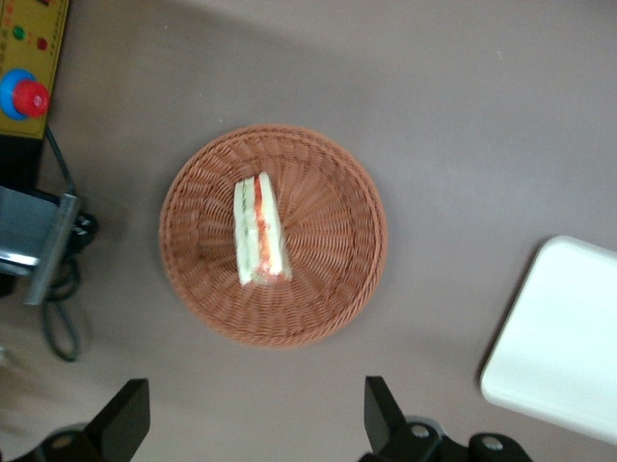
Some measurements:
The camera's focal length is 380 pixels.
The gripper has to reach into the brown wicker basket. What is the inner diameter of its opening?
about 27.7 cm
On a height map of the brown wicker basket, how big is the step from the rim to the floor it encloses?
about 4.2 cm
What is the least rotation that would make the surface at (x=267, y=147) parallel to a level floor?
about 53 degrees
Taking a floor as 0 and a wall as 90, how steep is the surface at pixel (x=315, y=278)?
about 1 degree
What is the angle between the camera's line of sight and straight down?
about 9 degrees
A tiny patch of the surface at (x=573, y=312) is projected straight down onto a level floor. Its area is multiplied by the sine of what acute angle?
about 89 degrees
